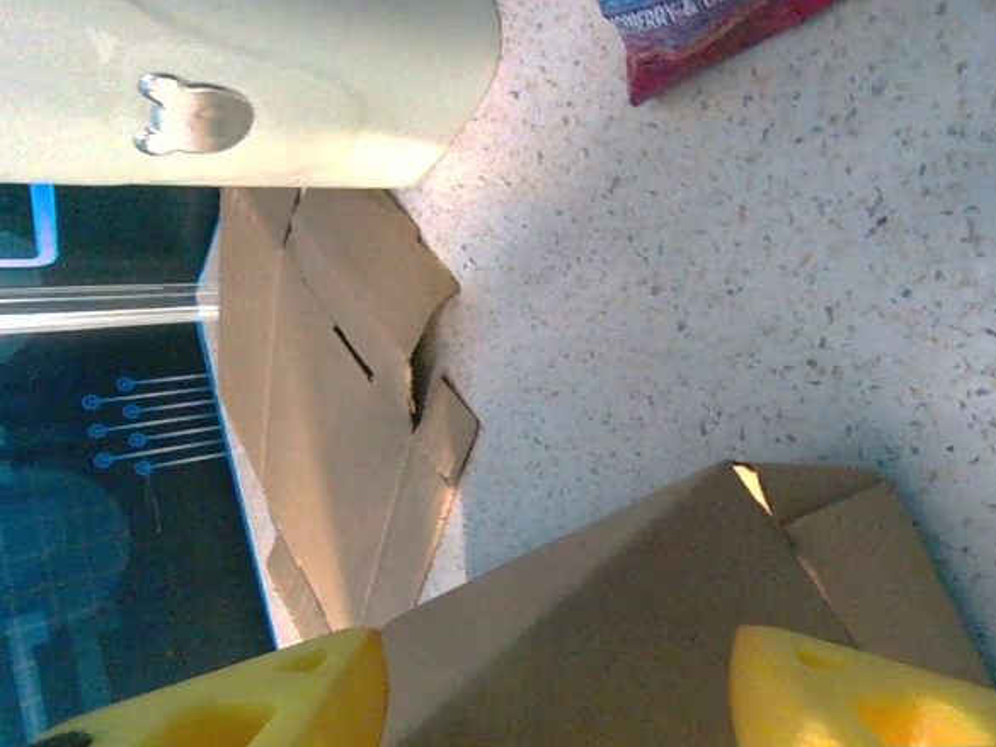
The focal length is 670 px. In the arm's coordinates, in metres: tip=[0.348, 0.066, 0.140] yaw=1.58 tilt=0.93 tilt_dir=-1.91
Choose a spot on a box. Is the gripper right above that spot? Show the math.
Box: at (358, 439)
Spot straight below the gripper: (947, 487)
Offset right in the image ≈ -0.364 m
Offset up in the image ≈ -0.048 m, after correcting for the viewing angle (in raw pixels, the point is above the landing spot)
Image right, in the arm's axes = (cos(yaw), sin(yaw)) = (cos(1.58), sin(1.58)) = (-0.009, 1.000)
Image up, in the arm's axes = (-sin(yaw), cos(yaw)) = (-1.000, -0.009)
Move = offset right × image right + offset up × image up = -0.364 × (-0.009, 1.000) + (-0.048) × (-1.000, -0.009) = (0.051, -0.364) m
Goal = tip + move = (0.348, 0.066) + (0.051, -0.364) = (0.399, -0.298) m
Length of the move = √(0.051² + (-0.364)²) = 0.368 m
Lined up (within 0.02 m)? 0.368 ≥ 0.02, so no
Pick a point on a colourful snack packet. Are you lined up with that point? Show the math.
Colourful snack packet: at (675, 36)
Spot straight below the gripper: (947, 487)
Offset right in the image ≈ -0.069 m
Offset up in the image ≈ 0.122 m
Image right, in the arm's axes = (cos(yaw), sin(yaw)) = (cos(1.58), sin(1.58)) = (-0.009, 1.000)
Image up, in the arm's axes = (-sin(yaw), cos(yaw)) = (-1.000, -0.009)
Move = offset right × image right + offset up × image up = -0.069 × (-0.009, 1.000) + 0.122 × (-1.000, -0.009) = (-0.121, -0.070) m
Goal = tip + move = (0.348, 0.066) + (-0.121, -0.070) = (0.227, -0.004) m
Length of the move = √((-0.121)² + (-0.070)²) = 0.140 m
Lined up (within 0.02 m)? 0.140 ≥ 0.02, so no
